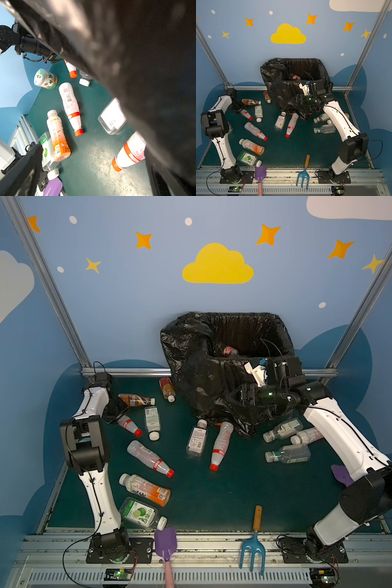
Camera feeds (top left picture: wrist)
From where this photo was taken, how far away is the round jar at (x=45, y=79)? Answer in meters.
0.589 meters, roughly.

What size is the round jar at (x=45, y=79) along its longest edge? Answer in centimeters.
I'd put the round jar at (x=45, y=79) at 11.5 centimeters.

